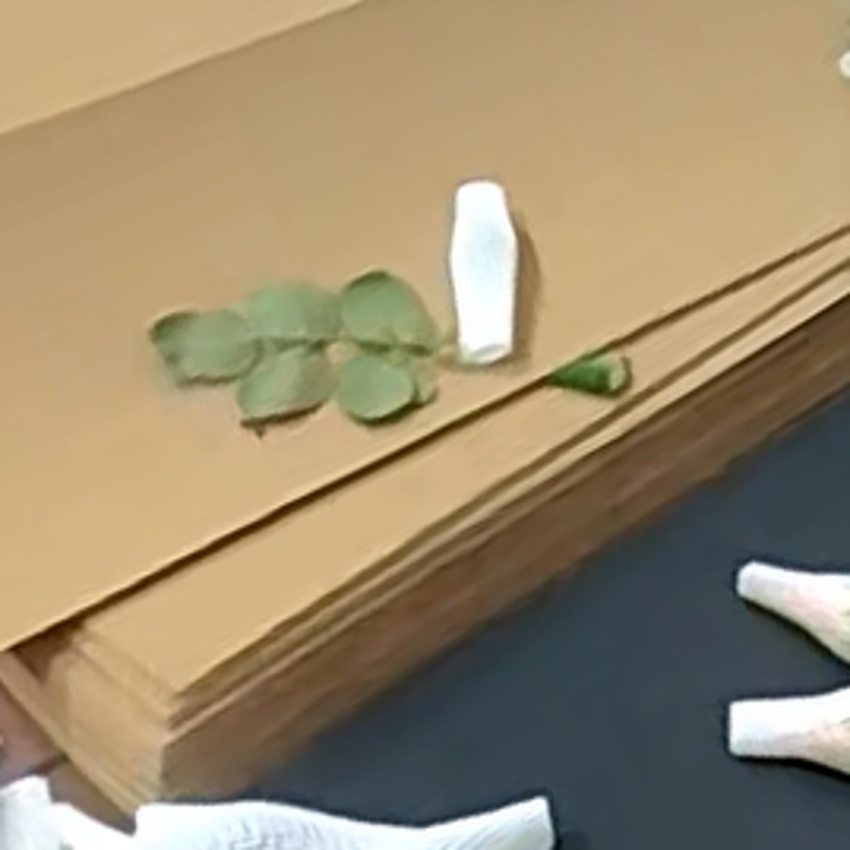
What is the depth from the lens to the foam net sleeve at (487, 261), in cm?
69.8
